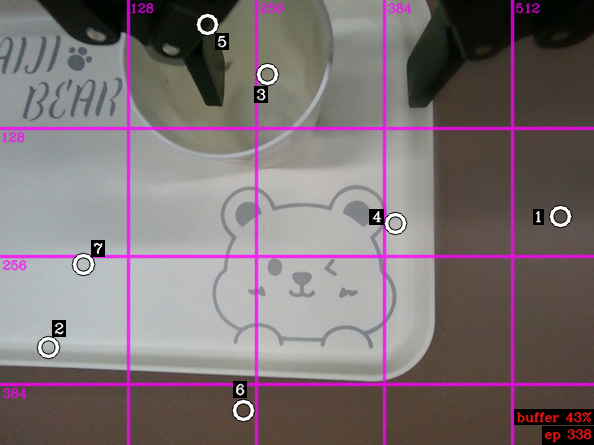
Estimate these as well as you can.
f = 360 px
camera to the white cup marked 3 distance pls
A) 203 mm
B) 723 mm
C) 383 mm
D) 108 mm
A) 203 mm
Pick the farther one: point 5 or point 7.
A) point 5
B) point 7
B) point 7
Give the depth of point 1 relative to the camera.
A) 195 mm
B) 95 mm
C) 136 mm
A) 195 mm
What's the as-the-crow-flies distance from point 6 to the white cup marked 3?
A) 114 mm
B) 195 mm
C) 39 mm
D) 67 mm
B) 195 mm
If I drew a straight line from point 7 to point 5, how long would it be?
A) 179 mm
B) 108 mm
A) 179 mm
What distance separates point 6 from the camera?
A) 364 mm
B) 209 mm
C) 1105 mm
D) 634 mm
B) 209 mm
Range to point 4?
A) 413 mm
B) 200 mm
B) 200 mm
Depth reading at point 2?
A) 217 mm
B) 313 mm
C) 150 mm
A) 217 mm
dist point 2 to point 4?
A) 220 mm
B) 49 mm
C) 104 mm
A) 220 mm
